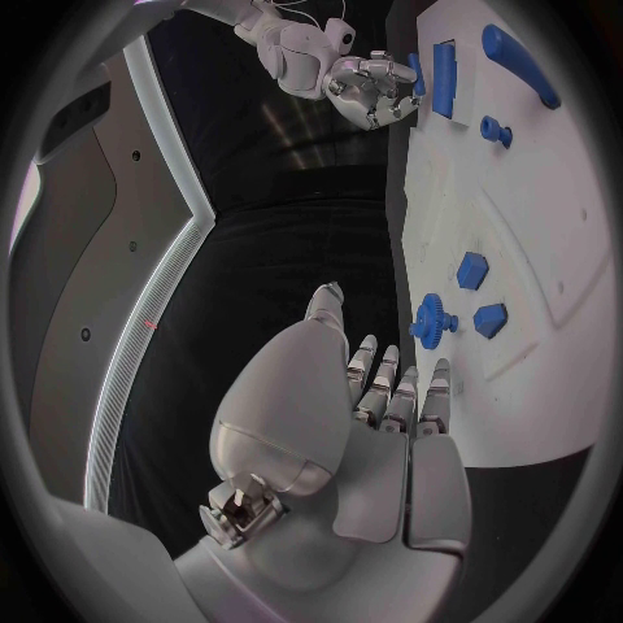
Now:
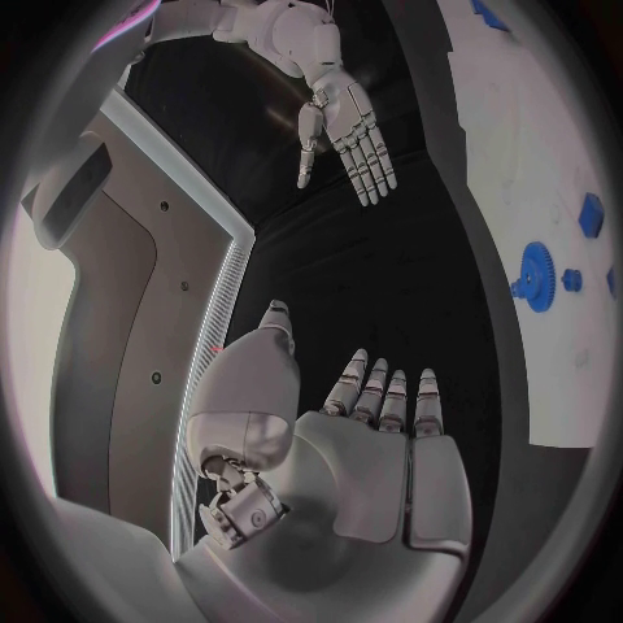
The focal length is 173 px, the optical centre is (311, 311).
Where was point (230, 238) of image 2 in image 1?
[190, 214]
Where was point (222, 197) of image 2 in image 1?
[193, 172]
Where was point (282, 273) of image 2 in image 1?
[231, 267]
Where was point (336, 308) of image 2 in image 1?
[274, 315]
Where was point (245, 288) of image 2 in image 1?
[193, 271]
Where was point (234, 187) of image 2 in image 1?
[207, 166]
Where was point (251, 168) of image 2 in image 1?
[229, 155]
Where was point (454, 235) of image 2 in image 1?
[394, 282]
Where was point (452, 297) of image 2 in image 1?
[379, 333]
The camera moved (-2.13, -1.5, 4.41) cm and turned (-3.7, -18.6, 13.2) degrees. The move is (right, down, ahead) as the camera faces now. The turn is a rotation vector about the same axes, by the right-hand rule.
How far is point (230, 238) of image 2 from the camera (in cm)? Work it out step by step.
In image 1: (190, 214)
Lens distortion: too large to triangulate
Estimated depth ≈ 149.3 cm
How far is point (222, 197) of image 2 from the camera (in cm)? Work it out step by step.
In image 1: (193, 172)
Lens distortion: too large to triangulate
Estimated depth ≈ 130.8 cm
